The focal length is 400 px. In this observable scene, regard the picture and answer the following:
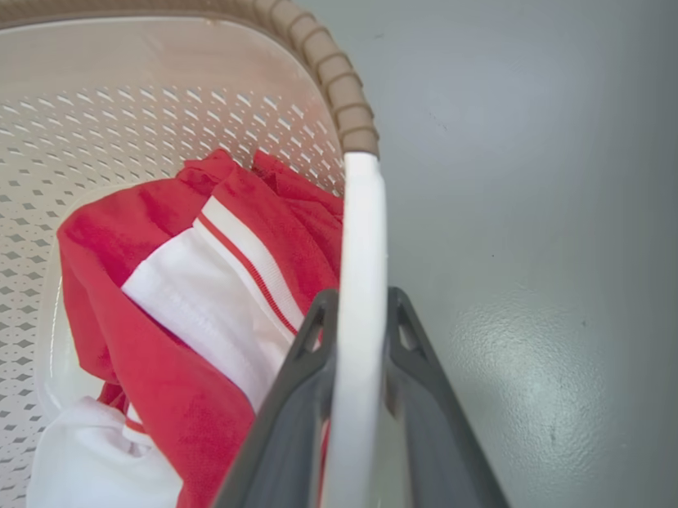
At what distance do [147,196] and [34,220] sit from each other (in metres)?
0.114

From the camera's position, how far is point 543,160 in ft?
0.797

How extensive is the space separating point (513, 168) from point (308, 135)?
13.8cm

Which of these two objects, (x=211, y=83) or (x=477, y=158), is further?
(x=477, y=158)

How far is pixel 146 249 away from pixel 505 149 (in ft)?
0.699

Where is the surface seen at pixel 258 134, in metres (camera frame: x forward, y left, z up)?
(0.196, 0.039, 0.058)

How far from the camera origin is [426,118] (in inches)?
10.27

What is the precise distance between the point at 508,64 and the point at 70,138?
26.5 cm

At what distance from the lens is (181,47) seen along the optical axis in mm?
152

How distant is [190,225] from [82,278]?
0.055 meters

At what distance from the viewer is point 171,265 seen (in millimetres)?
178

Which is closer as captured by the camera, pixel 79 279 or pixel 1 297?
pixel 79 279

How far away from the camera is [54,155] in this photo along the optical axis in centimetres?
23.5

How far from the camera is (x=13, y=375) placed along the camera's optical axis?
262 millimetres

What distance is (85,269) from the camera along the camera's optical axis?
18.8 centimetres

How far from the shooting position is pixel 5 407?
0.250 m

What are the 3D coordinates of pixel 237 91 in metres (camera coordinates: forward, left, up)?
(0.171, 0.043, 0.069)

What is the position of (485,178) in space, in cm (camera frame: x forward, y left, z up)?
(24.7, -9.1, 4.6)

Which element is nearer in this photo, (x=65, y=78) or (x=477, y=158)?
(x=65, y=78)

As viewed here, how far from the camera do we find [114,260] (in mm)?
194

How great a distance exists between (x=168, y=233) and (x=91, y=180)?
0.321 feet
